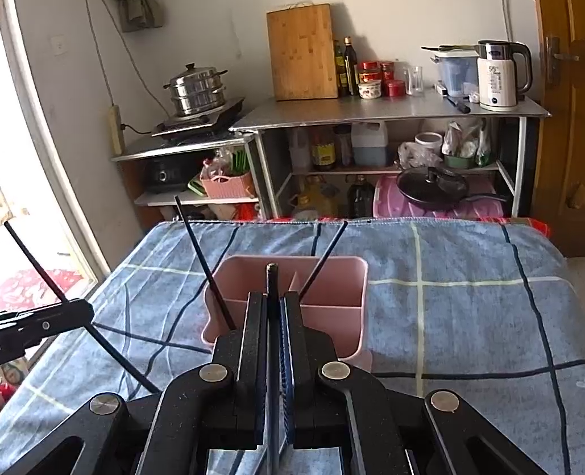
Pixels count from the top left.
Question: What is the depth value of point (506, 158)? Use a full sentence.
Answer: The range from the camera to point (506, 158) is 130.8 centimetres.

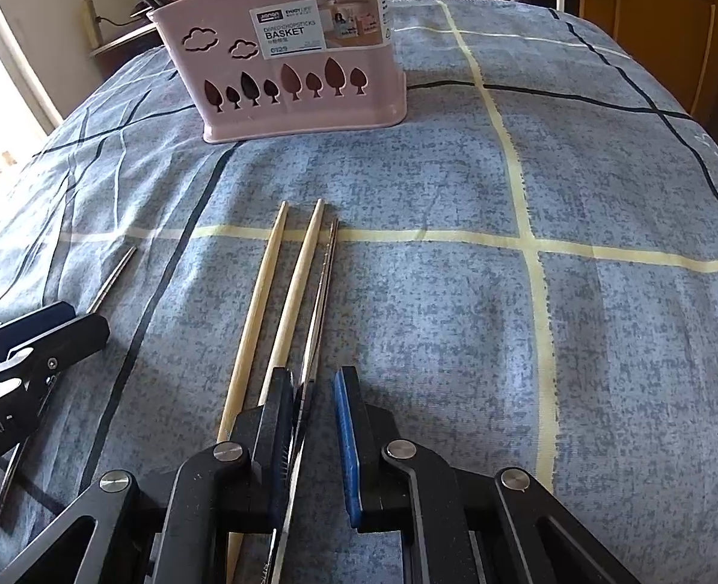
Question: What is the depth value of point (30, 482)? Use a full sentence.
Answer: The range from the camera to point (30, 482) is 10.6 centimetres.

